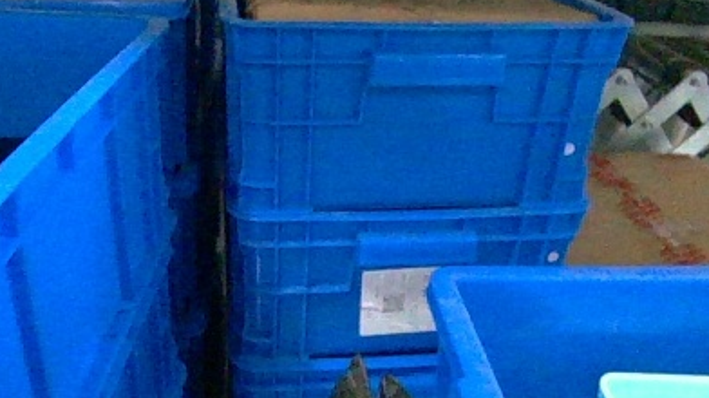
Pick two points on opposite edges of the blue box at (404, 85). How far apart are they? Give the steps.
Physical size ≈ 30.0 cm
Edges: (227, 79), (601, 93)
Size in pixels = √((601 - 227)² + (93 - 79)²) = 374 px
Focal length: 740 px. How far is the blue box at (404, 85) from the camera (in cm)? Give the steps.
Distance from the camera = focal length × physical size / size in pixels = 740 × 30.0 / 374 = 59.4 cm
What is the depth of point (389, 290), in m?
0.657
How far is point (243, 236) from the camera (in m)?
0.608
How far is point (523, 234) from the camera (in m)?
0.638
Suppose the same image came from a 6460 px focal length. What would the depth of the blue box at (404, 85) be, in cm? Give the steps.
Distance from the camera = focal length × physical size / size in pixels = 6460 × 30.0 / 374 = 518.2 cm
